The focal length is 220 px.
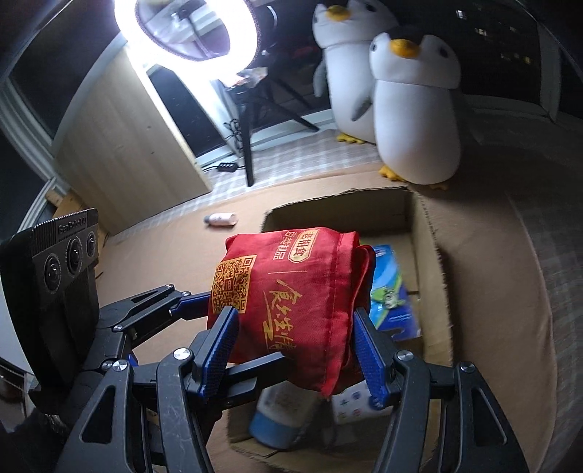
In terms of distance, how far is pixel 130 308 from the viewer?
0.419ft

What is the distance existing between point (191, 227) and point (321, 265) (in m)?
0.388

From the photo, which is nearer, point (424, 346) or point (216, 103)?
point (424, 346)

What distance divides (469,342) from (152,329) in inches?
10.87

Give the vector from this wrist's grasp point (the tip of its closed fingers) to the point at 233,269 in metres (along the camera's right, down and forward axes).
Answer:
(-0.038, -0.026, 0.007)

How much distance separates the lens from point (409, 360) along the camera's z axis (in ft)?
0.222

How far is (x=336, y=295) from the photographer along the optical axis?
0.111 metres

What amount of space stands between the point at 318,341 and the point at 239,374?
0.133ft

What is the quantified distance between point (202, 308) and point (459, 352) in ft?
0.776

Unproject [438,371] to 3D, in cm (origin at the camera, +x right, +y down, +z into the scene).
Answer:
(5.6, 4.7, 6.4)

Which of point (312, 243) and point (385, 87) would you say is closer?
point (312, 243)

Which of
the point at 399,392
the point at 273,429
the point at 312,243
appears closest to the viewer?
the point at 399,392

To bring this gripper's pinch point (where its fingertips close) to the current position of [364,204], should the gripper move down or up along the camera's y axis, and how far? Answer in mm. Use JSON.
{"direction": "up", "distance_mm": 87}

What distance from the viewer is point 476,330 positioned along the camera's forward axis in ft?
0.520

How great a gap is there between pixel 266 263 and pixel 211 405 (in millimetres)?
82

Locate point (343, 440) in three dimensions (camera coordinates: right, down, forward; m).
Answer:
(0.049, 0.180, 0.154)

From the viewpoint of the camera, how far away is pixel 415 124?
18.7cm

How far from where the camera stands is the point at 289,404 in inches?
6.13

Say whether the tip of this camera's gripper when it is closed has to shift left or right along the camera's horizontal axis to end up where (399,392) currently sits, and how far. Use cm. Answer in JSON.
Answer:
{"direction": "right", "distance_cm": 3.4}

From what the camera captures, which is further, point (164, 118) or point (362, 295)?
point (164, 118)

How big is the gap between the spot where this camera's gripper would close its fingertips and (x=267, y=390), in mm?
97

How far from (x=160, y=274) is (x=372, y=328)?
1.406 feet

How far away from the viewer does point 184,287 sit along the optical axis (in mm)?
348

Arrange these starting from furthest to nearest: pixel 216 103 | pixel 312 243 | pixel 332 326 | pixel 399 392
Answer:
1. pixel 216 103
2. pixel 312 243
3. pixel 332 326
4. pixel 399 392

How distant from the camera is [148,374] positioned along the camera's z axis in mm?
64

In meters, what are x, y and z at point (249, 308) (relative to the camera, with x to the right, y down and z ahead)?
(-0.024, 0.032, 0.121)

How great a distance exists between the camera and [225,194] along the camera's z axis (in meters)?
0.441
